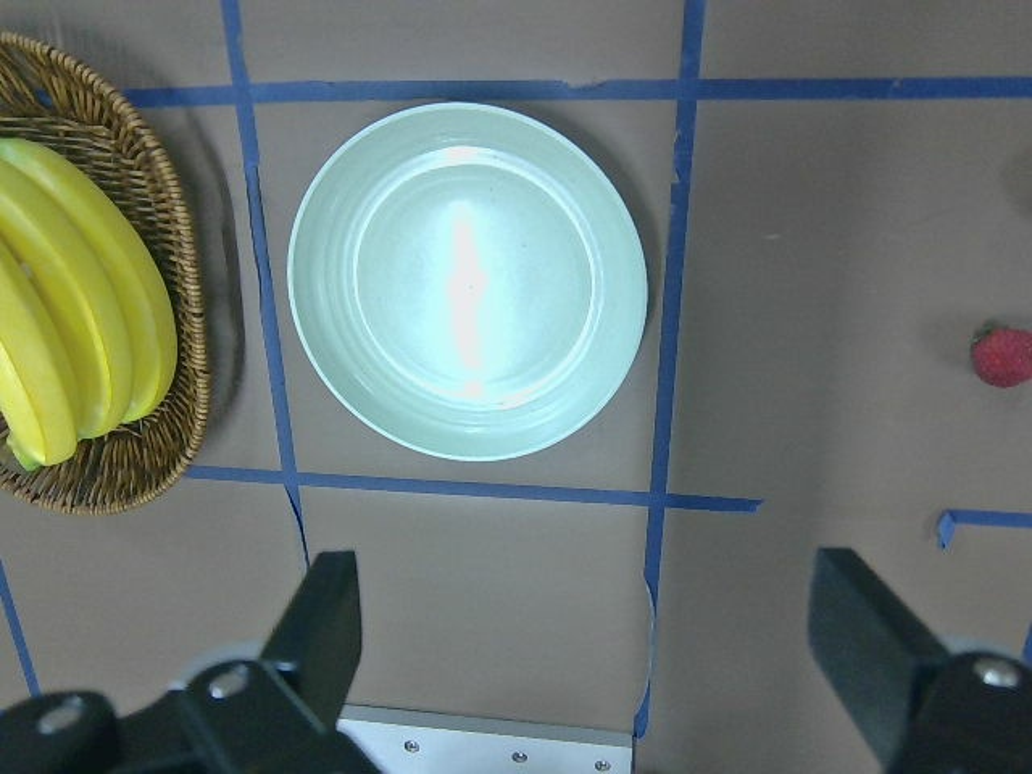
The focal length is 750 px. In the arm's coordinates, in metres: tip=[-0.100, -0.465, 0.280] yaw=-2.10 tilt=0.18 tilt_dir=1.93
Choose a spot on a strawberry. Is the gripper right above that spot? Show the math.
Strawberry: at (1002, 350)
Spot straight below the gripper: (614, 292)
Gap right in the picture ≈ 0.198 m
Gap up in the picture ≈ -0.028 m
Picture right, in the arm's axes = (cos(yaw), sin(yaw)) = (cos(-2.10), sin(-2.10)) = (-0.505, -0.863)
Picture up, in the arm's axes = (-sin(yaw), cos(yaw)) = (0.863, -0.505)
Move = gap right × picture right + gap up × picture up = 0.198 × (-0.505, -0.863) + (-0.028) × (0.863, -0.505) = (-0.124, -0.157) m
New position = tip + move = (-0.100, -0.465) + (-0.124, -0.157) = (-0.224, -0.622) m
Distance to move = √((-0.124)² + (-0.157)²) = 0.200 m
Lined up (within 0.02 m)? 0.200 ≥ 0.02, so no
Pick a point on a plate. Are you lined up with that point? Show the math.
Plate: at (468, 265)
Spot straight below the gripper: (614, 292)
Gap right in the picture ≈ -0.081 m
Gap up in the picture ≈ 0.013 m
Picture right, in the arm's axes = (cos(yaw), sin(yaw)) = (cos(-2.10), sin(-2.10)) = (-0.505, -0.863)
Picture up, in the arm's axes = (-sin(yaw), cos(yaw)) = (0.863, -0.505)
Move = gap right × picture right + gap up × picture up = -0.081 × (-0.505, -0.863) + 0.013 × (0.863, -0.505) = (0.052, 0.063) m
New position = tip + move = (-0.100, -0.465) + (0.052, 0.063) = (-0.048, -0.402) m
Distance to move = √(0.052² + 0.063²) = 0.082 m
Lined up (within 0.02 m)? 0.082 ≥ 0.02, so no
